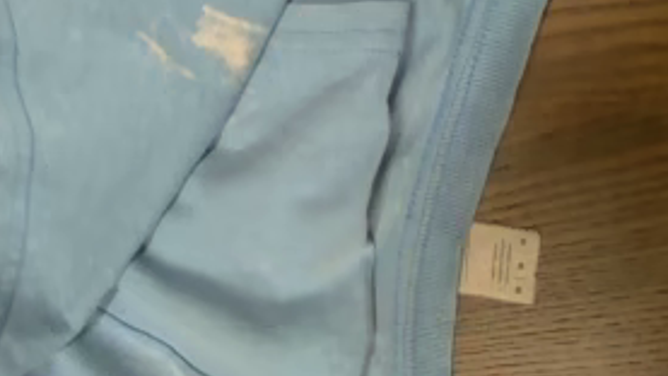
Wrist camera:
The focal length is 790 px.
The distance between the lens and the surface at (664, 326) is 25.3 cm.
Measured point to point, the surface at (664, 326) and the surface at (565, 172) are 6.0 cm apart.
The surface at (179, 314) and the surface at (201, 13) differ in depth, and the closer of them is the surface at (201, 13).
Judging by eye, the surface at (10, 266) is 29.4 cm from the camera.
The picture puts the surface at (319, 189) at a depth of 27.1 cm.
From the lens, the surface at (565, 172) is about 24.6 cm away.
